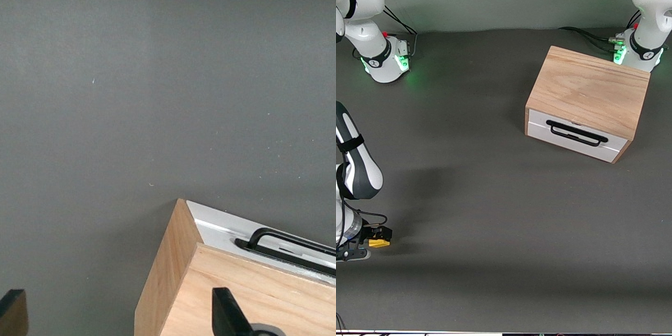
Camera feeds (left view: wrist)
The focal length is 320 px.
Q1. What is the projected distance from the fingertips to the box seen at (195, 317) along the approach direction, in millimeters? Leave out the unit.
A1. 231

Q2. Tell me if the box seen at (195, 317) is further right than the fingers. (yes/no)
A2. yes

